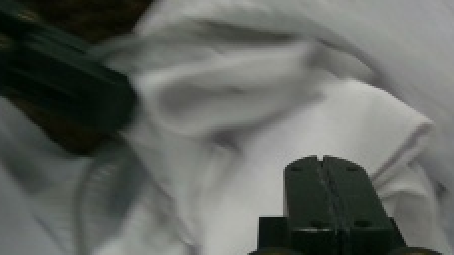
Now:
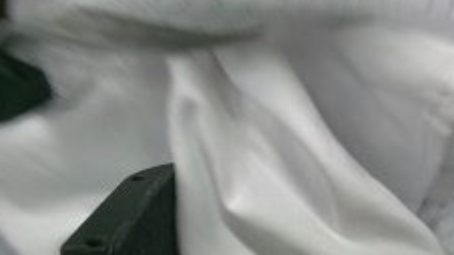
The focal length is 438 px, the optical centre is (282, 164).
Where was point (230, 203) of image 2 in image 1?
out of view
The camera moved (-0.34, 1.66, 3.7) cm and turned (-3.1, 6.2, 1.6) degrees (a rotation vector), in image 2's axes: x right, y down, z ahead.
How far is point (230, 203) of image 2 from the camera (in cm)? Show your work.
Same point in image 1: out of view, so can't triangulate
Estimated depth: about 10.7 cm
